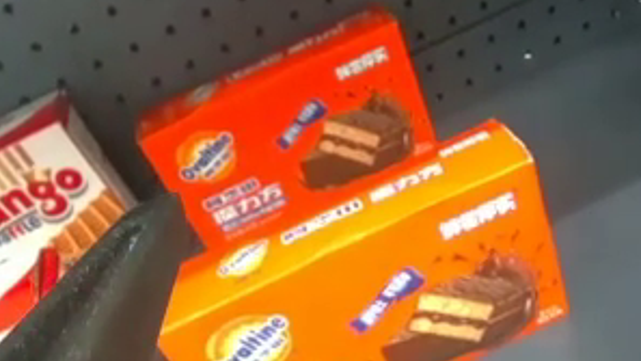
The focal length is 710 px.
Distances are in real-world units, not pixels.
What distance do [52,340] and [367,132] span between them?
40.0 centimetres

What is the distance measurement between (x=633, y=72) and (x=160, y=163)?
32.6 cm

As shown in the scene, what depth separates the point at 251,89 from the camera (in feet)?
1.48

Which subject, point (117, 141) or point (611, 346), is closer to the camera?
point (611, 346)

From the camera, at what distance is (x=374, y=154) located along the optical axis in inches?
19.39

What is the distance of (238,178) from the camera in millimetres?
475

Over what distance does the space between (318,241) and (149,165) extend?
0.24 meters

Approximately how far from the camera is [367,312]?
0.31 meters

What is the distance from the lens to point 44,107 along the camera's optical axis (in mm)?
438

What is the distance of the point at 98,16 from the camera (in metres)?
0.45

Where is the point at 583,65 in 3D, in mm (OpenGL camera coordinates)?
(196, 85, -517)

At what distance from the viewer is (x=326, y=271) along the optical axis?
29.3 cm

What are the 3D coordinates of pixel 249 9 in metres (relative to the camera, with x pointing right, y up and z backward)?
(-0.043, 0.107, -0.473)

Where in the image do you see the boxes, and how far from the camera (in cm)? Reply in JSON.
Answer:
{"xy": [357, 290], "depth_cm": 30.2}

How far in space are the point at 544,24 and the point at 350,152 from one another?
17.5 centimetres

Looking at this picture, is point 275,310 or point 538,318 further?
point 538,318

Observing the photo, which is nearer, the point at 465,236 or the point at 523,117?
the point at 465,236

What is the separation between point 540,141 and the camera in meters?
0.47
